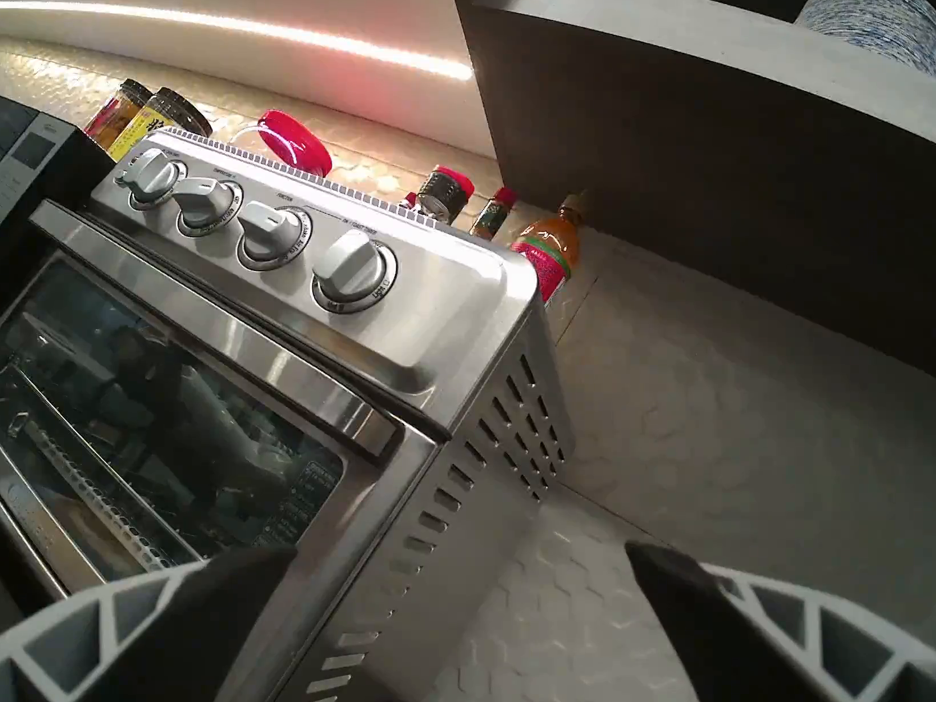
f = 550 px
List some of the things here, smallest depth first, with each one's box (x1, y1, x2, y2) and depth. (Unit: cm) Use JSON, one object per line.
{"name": "spice jar", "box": [416, 165, 474, 224], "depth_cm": 50.6}
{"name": "orange sauce bottle", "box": [510, 193, 587, 302], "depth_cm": 52.4}
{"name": "red plastic lid", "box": [259, 109, 333, 177], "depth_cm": 75.2}
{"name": "spice jar", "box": [84, 79, 152, 150], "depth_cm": 76.2}

